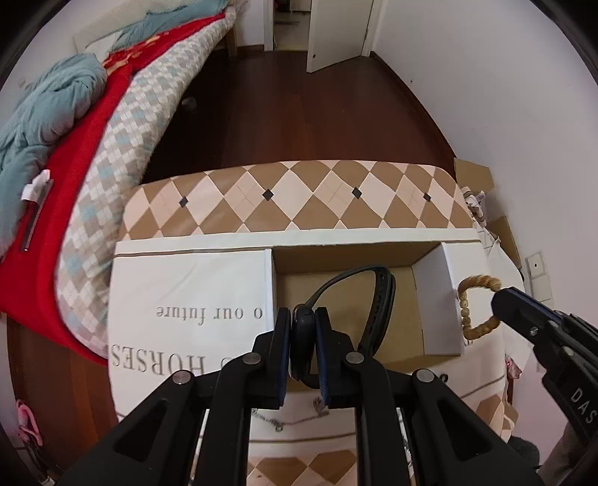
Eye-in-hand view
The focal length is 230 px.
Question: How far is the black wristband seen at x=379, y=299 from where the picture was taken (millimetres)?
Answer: It's about 123 millimetres away.

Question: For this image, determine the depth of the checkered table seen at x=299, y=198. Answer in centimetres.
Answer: It's 29.8 centimetres away.

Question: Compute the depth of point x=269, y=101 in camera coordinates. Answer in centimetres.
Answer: About 106.6 centimetres from the camera.

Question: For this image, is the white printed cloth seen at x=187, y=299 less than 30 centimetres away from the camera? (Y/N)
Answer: Y.

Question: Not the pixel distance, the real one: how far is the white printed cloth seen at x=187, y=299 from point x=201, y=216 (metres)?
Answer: Around 0.110 metres, point to point.

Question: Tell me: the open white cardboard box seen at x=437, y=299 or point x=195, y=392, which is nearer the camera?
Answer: Point x=195, y=392, by the look of it.

